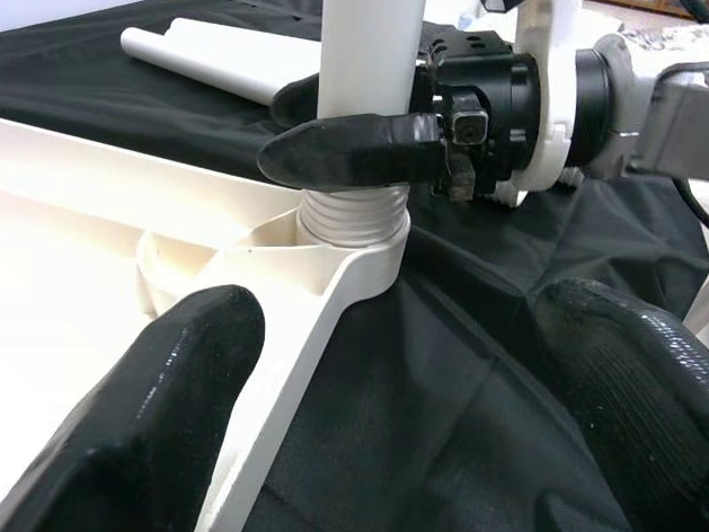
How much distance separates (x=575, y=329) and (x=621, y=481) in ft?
0.08

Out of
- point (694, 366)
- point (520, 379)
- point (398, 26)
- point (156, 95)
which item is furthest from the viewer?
point (156, 95)

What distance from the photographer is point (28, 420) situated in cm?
16.8

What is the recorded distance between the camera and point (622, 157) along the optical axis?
7.21 inches

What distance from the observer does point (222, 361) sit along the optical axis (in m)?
0.08

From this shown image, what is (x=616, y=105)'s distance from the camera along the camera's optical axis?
174 millimetres

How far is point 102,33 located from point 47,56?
85 millimetres

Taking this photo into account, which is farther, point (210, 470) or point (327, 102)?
point (327, 102)

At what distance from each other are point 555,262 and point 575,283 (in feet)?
0.68

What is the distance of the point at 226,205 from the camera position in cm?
24.4

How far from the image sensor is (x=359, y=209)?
20.4 cm

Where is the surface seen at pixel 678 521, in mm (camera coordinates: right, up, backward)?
(43, -34, -60)

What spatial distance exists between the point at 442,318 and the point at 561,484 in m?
0.09

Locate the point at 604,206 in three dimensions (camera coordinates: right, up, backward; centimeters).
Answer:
(18.5, 4.4, -33.6)

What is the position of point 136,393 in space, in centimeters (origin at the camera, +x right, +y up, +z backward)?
(-2.9, -1.7, -6.1)

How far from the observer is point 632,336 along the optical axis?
7.0cm

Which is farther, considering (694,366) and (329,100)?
(329,100)

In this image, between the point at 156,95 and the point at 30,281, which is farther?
the point at 156,95

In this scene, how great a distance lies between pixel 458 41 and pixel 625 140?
0.08 metres

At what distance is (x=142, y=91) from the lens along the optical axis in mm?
424

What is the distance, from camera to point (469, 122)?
0.17 metres

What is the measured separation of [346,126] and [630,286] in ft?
0.69

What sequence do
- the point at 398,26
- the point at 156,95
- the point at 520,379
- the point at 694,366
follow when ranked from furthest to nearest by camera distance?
the point at 156,95 → the point at 520,379 → the point at 398,26 → the point at 694,366
